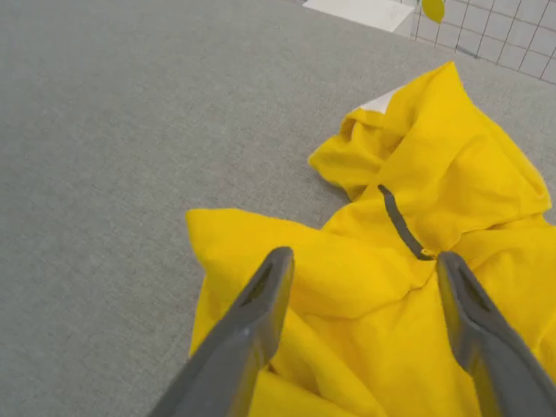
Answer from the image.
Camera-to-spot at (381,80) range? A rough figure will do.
288 mm.

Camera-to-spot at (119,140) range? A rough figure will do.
278 mm.

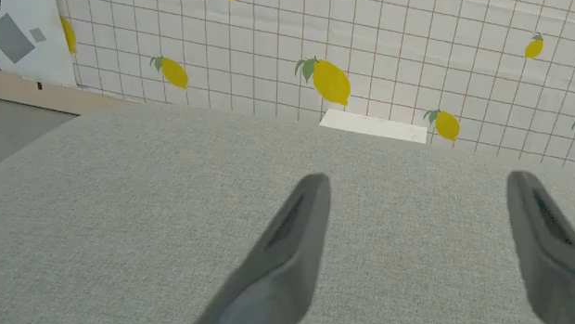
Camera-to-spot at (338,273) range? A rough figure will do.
269 mm.

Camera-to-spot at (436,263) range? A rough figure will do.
274 mm.

